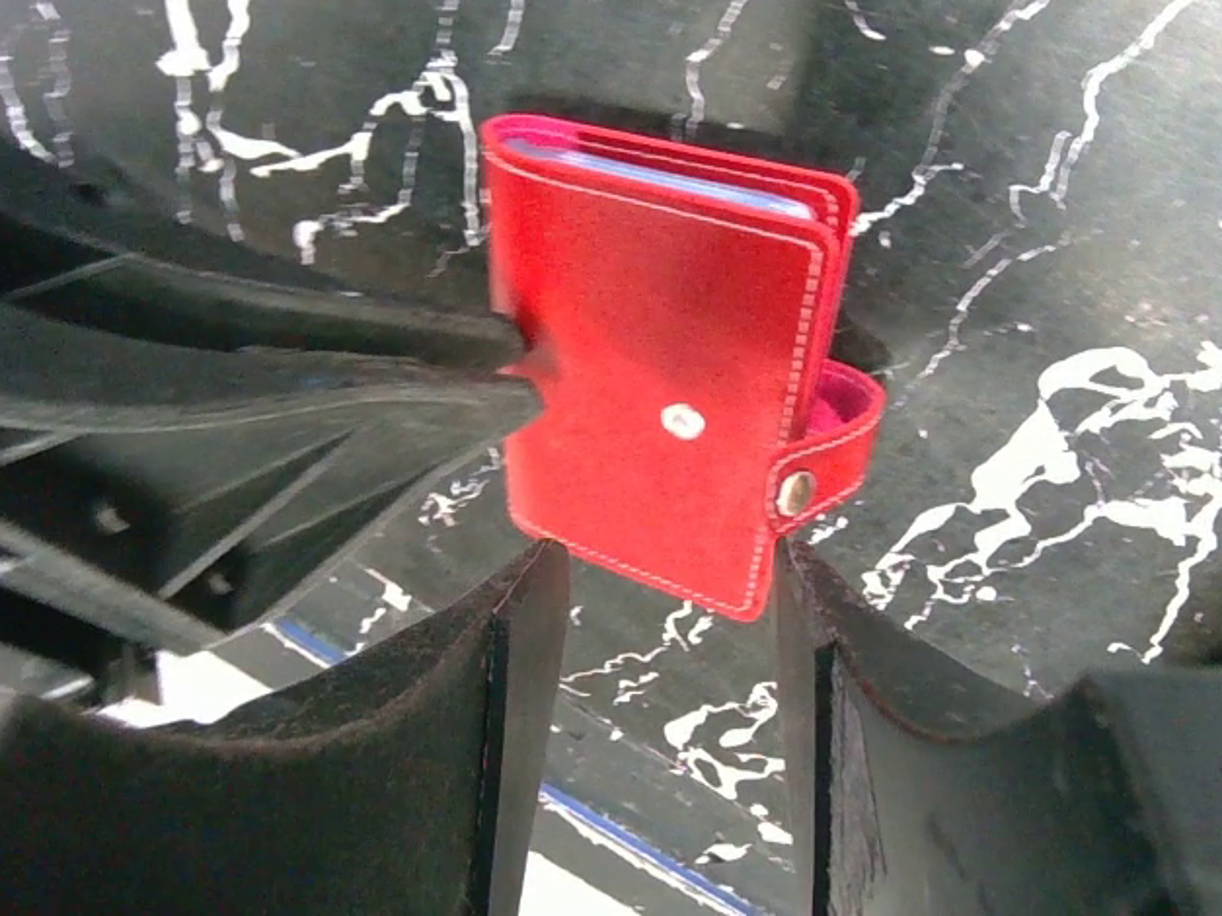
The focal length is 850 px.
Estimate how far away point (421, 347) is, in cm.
17.5
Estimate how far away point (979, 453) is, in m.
0.190
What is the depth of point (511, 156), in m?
0.160
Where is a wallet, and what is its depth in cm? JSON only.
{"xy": [669, 244], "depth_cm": 15.8}
